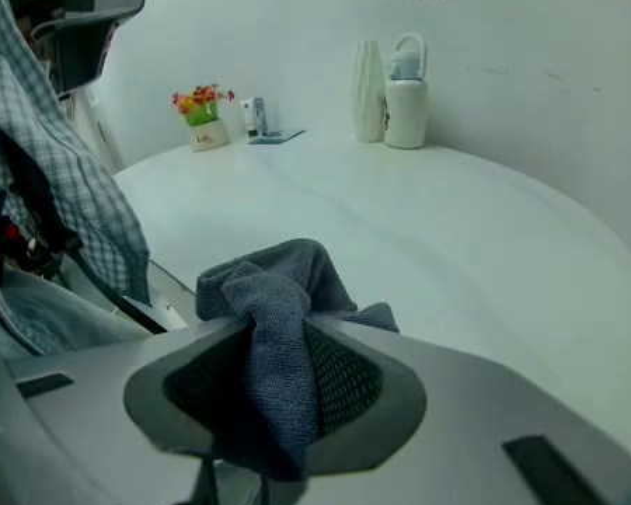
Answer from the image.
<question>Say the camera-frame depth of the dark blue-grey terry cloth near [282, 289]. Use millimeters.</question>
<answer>108</answer>
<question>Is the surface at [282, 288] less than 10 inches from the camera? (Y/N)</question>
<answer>Y</answer>
